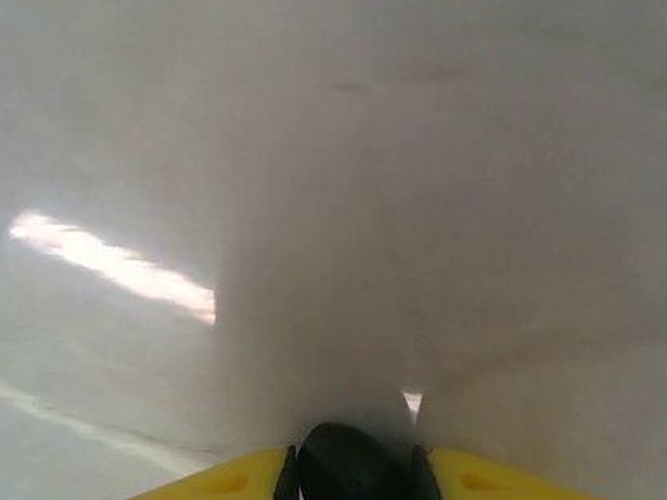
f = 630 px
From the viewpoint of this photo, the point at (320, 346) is 86mm away.
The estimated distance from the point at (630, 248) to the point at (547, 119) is 19mm.
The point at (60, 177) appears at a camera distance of 82mm.
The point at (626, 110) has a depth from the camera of 68mm.
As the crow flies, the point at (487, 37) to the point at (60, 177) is 56mm.
